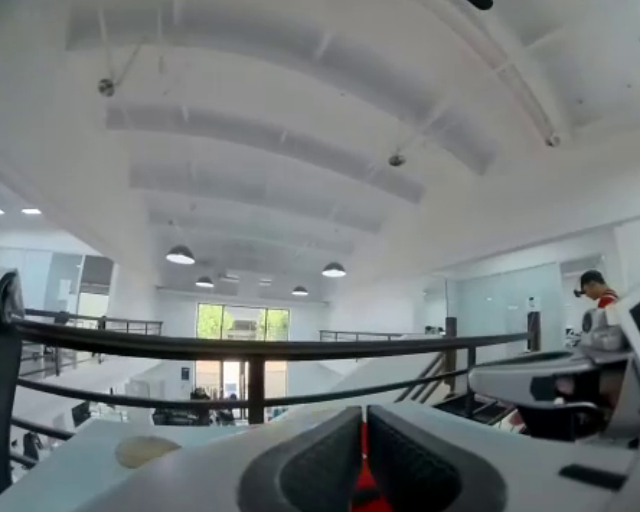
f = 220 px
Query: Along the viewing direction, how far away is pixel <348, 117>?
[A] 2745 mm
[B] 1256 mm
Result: A
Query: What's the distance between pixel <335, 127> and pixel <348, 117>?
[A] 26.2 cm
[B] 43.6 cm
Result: A
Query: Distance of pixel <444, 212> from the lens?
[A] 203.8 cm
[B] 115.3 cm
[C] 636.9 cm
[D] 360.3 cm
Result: D
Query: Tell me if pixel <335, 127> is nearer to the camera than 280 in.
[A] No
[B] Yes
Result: B
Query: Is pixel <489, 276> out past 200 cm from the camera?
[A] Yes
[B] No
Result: A
